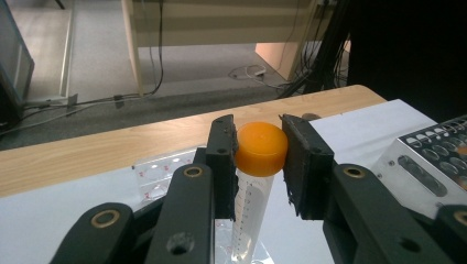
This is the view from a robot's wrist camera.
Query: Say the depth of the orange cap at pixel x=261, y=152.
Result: It's 3.7 inches away.
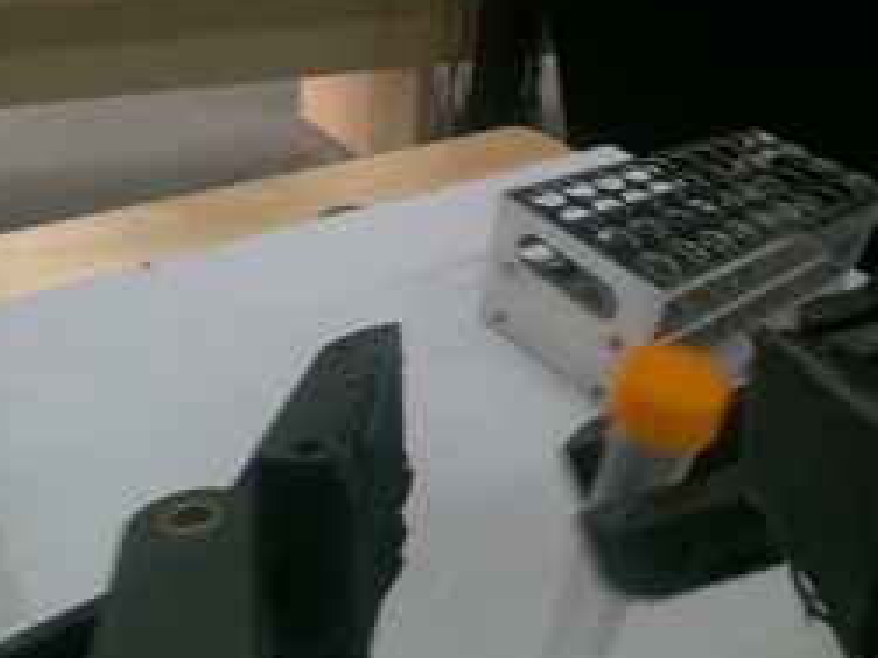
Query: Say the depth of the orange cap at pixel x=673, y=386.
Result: It's 5.8 inches away.
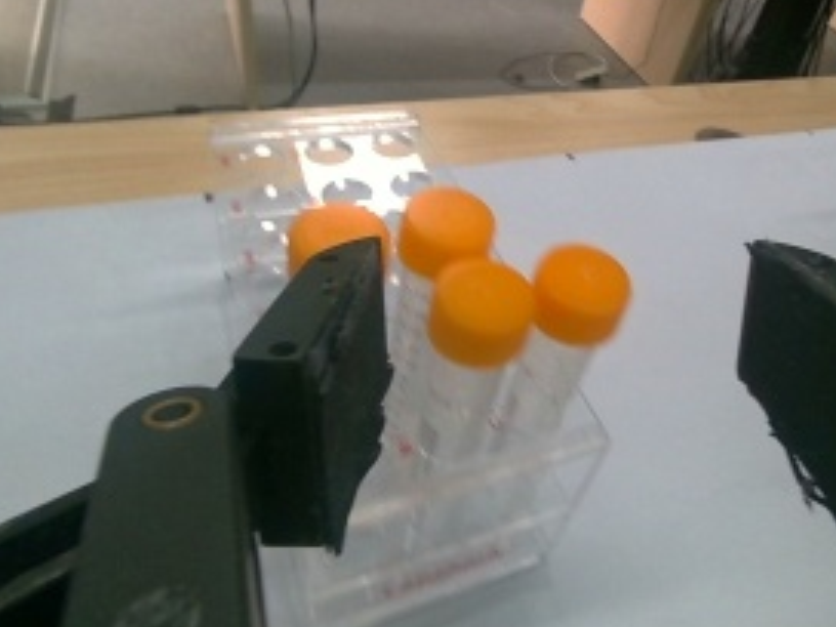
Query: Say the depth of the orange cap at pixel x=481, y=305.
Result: It's 5.0 inches away.
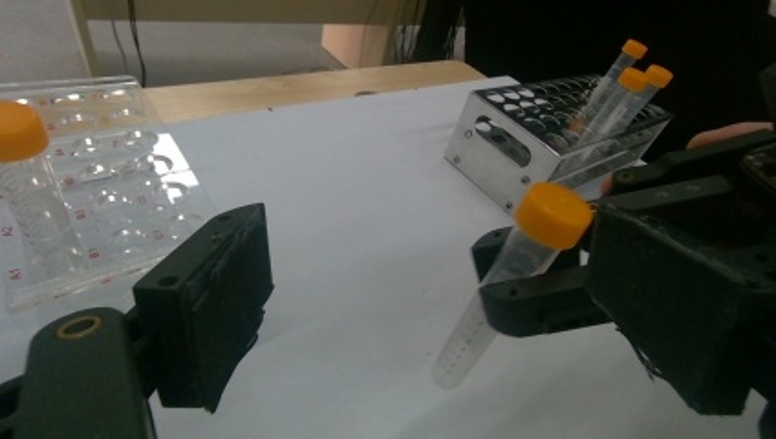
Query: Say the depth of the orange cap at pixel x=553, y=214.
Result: It's 4.5 inches away.
